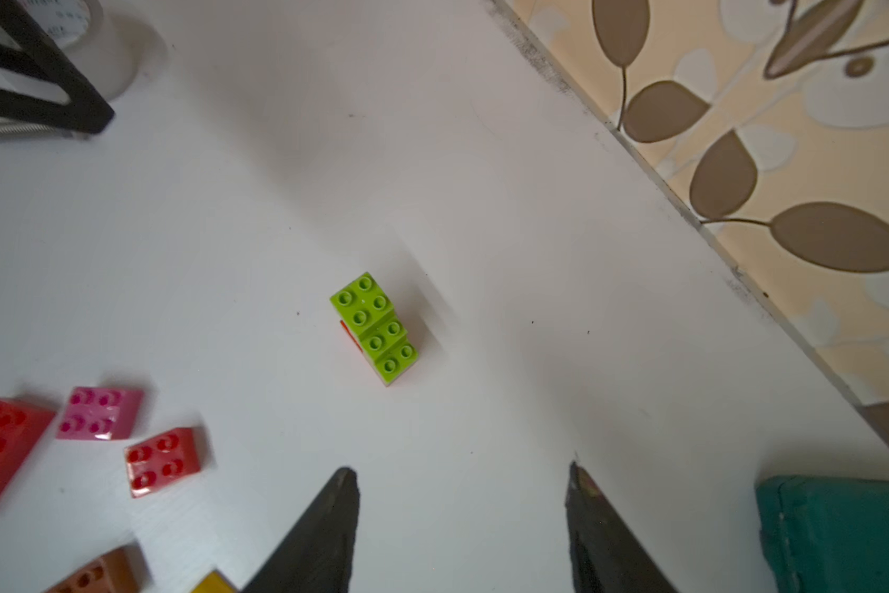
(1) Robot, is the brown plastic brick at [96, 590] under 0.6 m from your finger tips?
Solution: Yes
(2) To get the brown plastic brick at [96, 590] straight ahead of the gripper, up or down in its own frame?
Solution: Down
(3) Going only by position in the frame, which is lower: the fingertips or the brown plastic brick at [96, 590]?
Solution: The brown plastic brick at [96, 590]
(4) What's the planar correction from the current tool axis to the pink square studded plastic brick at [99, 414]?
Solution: Left by 25 cm and down by 9 cm
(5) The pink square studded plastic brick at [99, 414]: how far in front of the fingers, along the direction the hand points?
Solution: ~12 cm
